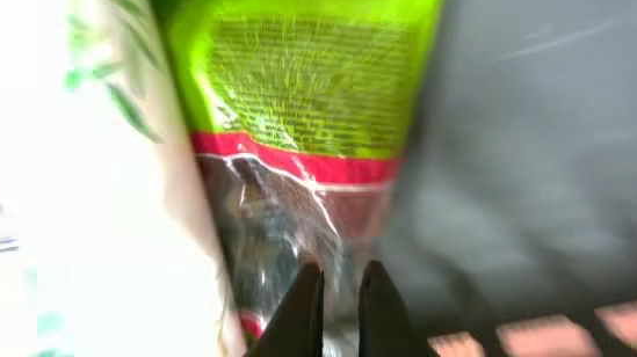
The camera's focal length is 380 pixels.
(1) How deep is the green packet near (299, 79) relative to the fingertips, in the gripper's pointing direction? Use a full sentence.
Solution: The fingertips would come level with the green packet near (299, 79) after a forward move of 3.7 centimeters.
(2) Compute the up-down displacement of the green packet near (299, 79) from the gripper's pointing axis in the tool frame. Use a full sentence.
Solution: In the end effector frame, the vertical misalignment between the approach axis and the green packet near (299, 79) is 4.2 centimeters up.
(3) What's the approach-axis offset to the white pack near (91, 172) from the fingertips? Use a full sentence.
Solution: The along-axis distance from the fingertips to the white pack near (91, 172) works out to 2.3 centimeters.
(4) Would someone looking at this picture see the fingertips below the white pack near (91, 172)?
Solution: Yes.
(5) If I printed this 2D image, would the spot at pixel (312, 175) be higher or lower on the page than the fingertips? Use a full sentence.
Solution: In the 2D image, the spot at pixel (312, 175) appears higher than the fingertips.
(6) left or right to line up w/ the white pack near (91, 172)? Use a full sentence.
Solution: The lateral correction needed for the white pack near (91, 172) is to the left.
